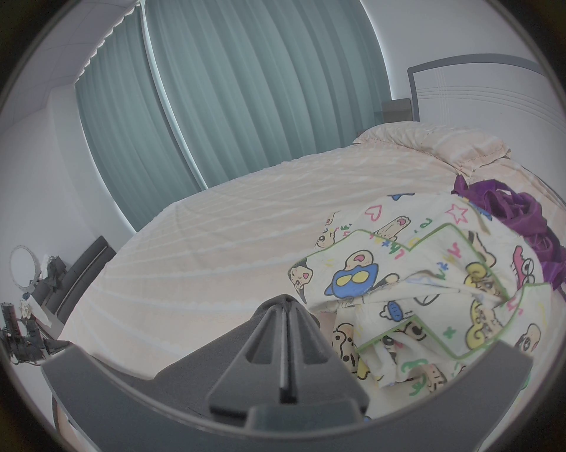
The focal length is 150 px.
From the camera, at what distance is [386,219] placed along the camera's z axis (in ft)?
0.51

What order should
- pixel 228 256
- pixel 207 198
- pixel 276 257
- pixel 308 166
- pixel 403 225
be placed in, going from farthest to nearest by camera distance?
pixel 207 198
pixel 308 166
pixel 228 256
pixel 276 257
pixel 403 225

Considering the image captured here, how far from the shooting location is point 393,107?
0.83 m

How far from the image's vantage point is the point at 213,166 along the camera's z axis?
1.24 m

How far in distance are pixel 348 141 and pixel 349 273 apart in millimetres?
1359

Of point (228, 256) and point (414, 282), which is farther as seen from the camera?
point (228, 256)

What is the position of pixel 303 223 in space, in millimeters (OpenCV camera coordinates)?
(43, -5, 318)

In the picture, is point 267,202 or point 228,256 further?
point 267,202

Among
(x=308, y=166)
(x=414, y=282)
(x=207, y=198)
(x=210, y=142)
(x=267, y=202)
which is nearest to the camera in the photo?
(x=414, y=282)

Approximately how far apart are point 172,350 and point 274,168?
86.6 centimetres

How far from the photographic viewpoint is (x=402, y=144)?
0.49 metres

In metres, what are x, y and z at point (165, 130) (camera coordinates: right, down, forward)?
(-1.078, -0.876, 1.039)

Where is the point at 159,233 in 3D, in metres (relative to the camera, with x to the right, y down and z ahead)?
(-0.588, 0.035, 0.608)

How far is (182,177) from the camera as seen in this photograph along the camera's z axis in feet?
4.25

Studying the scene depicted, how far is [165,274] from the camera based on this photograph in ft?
1.05

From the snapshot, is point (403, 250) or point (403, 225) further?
point (403, 225)

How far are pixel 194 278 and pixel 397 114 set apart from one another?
1.49 metres

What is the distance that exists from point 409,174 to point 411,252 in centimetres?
37.3

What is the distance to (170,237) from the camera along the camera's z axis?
0.51 m

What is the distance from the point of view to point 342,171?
493mm

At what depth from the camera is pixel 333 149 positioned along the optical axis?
3.809 feet

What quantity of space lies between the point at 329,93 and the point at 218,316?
4.671 feet

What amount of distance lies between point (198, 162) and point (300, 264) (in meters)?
1.45
